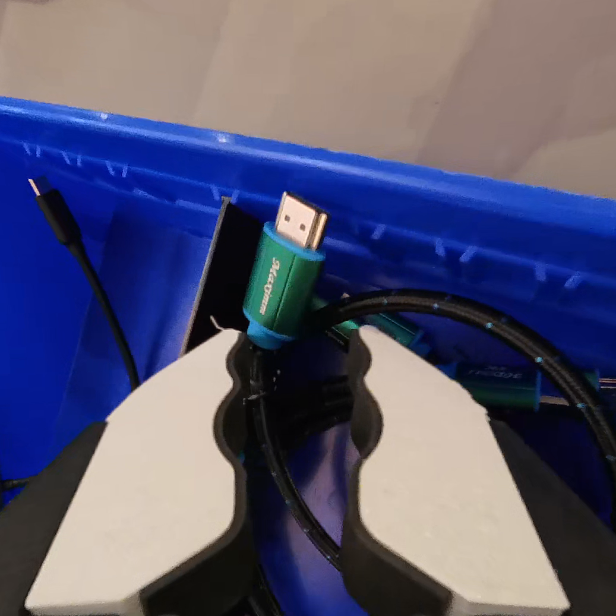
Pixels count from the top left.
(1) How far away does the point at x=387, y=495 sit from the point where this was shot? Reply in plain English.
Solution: It's 7.4cm away.
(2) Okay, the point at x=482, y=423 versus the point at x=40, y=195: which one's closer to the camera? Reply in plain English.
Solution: The point at x=482, y=423, it seems.
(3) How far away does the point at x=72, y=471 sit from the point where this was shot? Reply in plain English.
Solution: I'd say 7.7cm.
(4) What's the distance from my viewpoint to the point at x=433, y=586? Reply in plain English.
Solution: The camera is 5.9cm from the point at x=433, y=586.
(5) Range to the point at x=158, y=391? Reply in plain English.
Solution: The camera is 9.8cm from the point at x=158, y=391.
